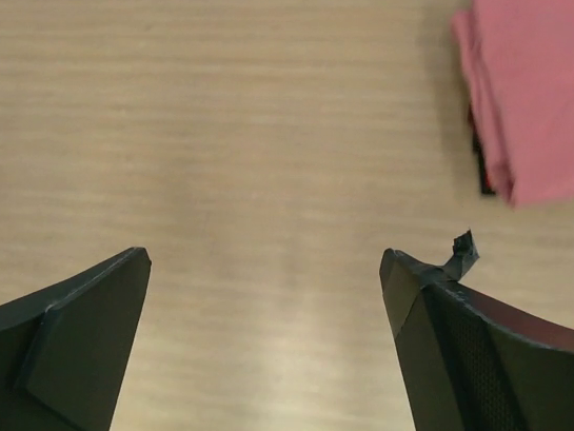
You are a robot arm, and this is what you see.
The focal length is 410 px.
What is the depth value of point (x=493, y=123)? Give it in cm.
36.3
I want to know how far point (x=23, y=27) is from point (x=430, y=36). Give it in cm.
53.1
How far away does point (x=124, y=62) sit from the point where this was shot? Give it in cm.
51.1
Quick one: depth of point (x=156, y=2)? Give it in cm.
52.1
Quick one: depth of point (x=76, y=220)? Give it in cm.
48.2
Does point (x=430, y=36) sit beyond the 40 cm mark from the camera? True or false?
True.
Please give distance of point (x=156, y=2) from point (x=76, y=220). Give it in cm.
29.8
